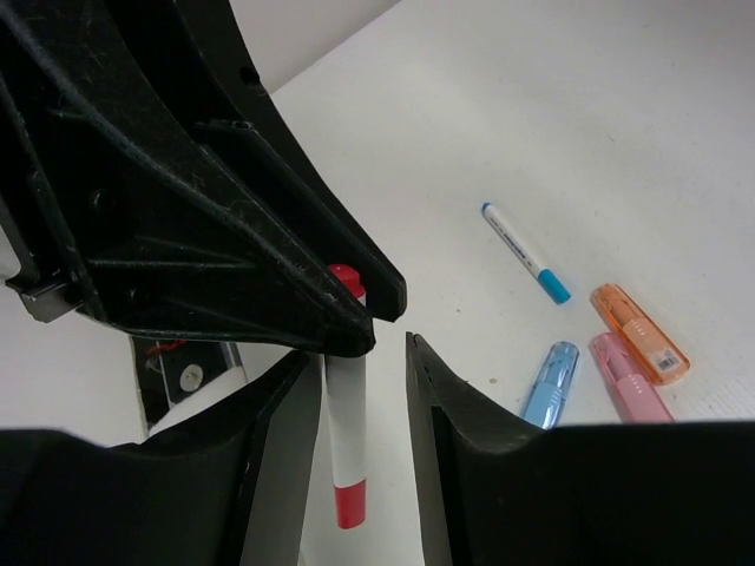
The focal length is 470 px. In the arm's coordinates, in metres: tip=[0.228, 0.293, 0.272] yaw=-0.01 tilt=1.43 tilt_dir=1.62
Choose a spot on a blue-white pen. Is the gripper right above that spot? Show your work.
Blue-white pen: pixel (546, 277)
Where the gripper would land: (363, 346)
Gap right in the picture ≈ 0.065 m
Gap up in the picture ≈ 0.147 m
Picture right, in the arm's axes = (cos(yaw), sin(yaw)) = (cos(-0.01), sin(-0.01)) = (1.000, -0.010)
Picture up, in the arm's axes = (-sin(yaw), cos(yaw)) = (0.010, 1.000)
Move = gap right × picture right + gap up × picture up = 0.065 × (1.000, -0.010) + 0.147 × (0.010, 1.000) = (0.066, 0.146) m
Goal = tip + move = (0.228, 0.293) + (0.066, 0.146) = (0.294, 0.439) m
Distance to move = √(0.066² + 0.146²) = 0.160 m
Lined up (within 0.02 m)? 0.160 ≥ 0.02, so no
